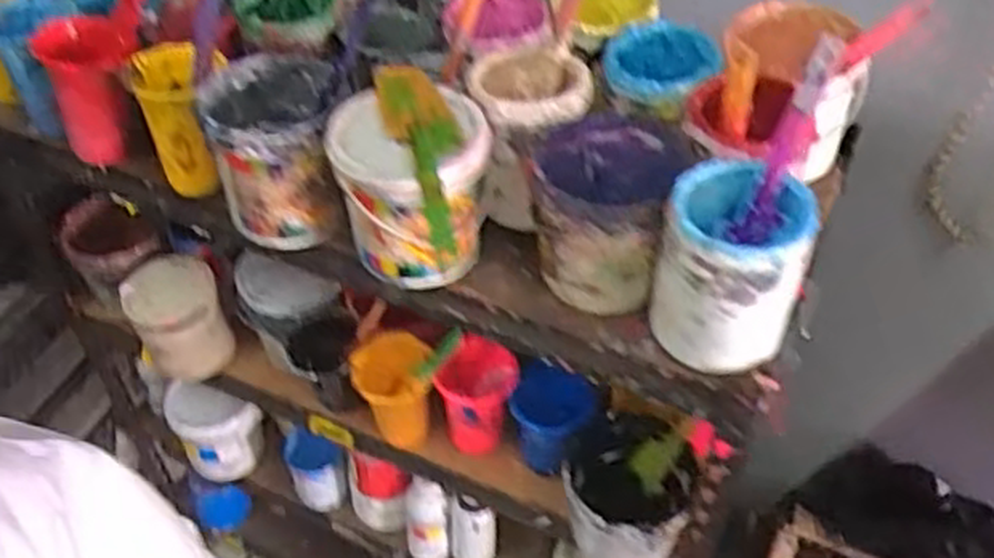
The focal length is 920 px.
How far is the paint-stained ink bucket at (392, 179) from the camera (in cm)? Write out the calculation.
Opposite edges: (440, 86), (440, 287)
Real size: about 17.5 cm
Apparent size = 287 - 86 = 201 px
Distance = focal length * real size / apparent size = 920 * 17.5 / 201 = 80.1 cm
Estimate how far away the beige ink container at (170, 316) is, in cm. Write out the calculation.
Opposite edges: (157, 256), (199, 380)
Real size: about 15.8 cm
Apparent size = sqrt((199 - 157)^2 + (380 - 256)^2) = 131 px
Distance = focal length * real size / apparent size = 920 * 15.8 / 131 = 111.0 cm
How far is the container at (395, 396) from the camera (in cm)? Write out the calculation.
Opposite edges: (395, 330), (396, 447)
Real size: about 13.0 cm
Apparent size = sqrt((396 - 395)^2 + (447 - 330)^2) = 117 px
Distance = focal length * real size / apparent size = 920 * 13.0 / 117 = 102.2 cm
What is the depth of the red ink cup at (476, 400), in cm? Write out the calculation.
Opposite edges: (476, 334), (476, 454)
Real size: about 13.0 cm
Apparent size = 454 - 334 = 120 px
Distance = focal length * real size / apparent size = 920 * 13.0 / 120 = 99.7 cm
